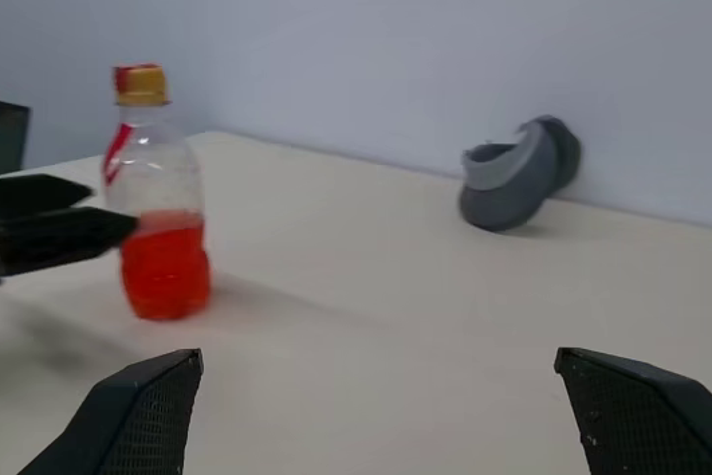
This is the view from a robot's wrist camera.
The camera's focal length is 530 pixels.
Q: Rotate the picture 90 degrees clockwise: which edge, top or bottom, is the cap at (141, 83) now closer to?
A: top
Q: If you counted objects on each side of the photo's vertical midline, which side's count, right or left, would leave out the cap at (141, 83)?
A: right
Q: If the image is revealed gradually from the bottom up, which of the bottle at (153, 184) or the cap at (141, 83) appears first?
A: the bottle
